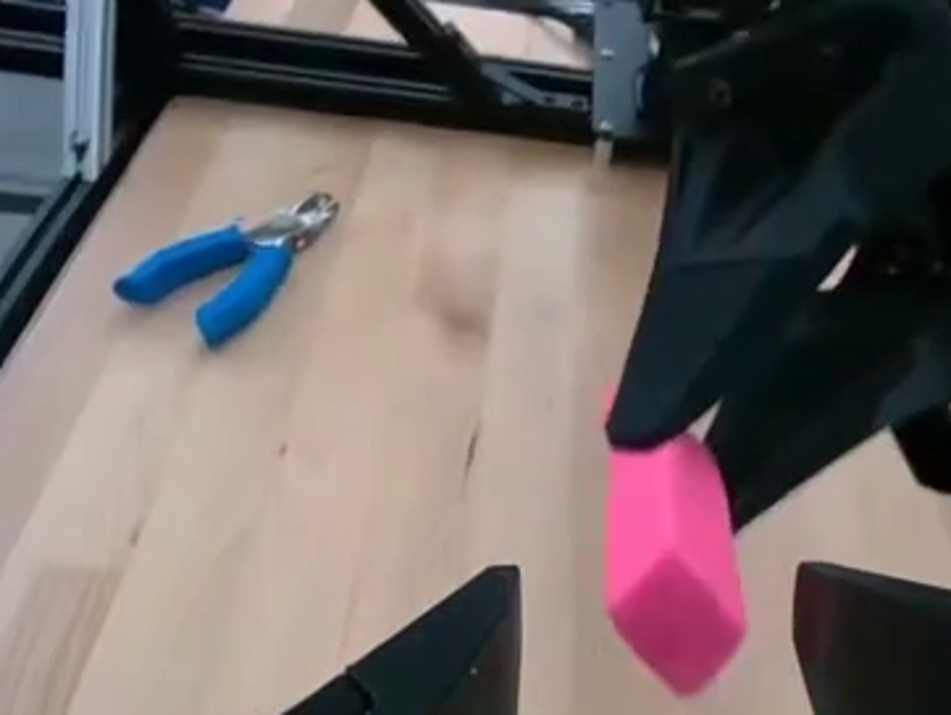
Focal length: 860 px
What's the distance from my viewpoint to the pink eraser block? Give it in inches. About 4.4 inches from the camera.
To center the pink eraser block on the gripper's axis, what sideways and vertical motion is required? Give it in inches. Go 0.0 inches to the right and 0.1 inches up.
